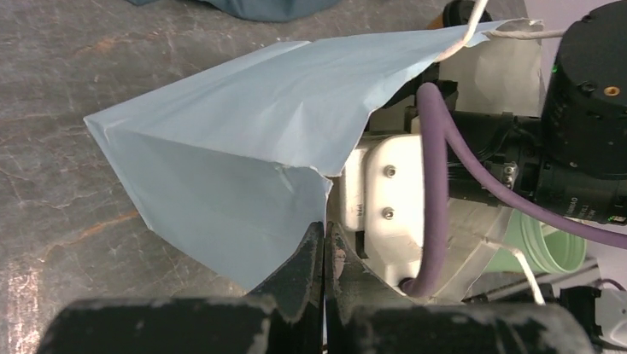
**Question:** I want to know how far the spot at (348, 181) is from the camera.
**Answer:** 15.8 cm.

**Question:** What's the depth of the spot at (505, 182) in this frame?
**Answer:** 20.0 cm.

**Question:** Is the spot at (455, 93) less than 30 cm from the camera? (yes/no)
**Answer:** Yes.

**Question:** Please tell me the depth of the spot at (152, 78) as seen from the camera.
**Answer:** 38.1 cm.

**Question:** Let me know the depth of the spot at (186, 292).
**Answer:** 35.6 cm.

**Question:** Tell me the distance from the camera to the spot at (46, 26).
**Answer:** 34.5 cm.

**Question:** What is the distance between the spot at (505, 182) and the spot at (46, 26), measured point to point?
**Answer:** 40.3 cm.

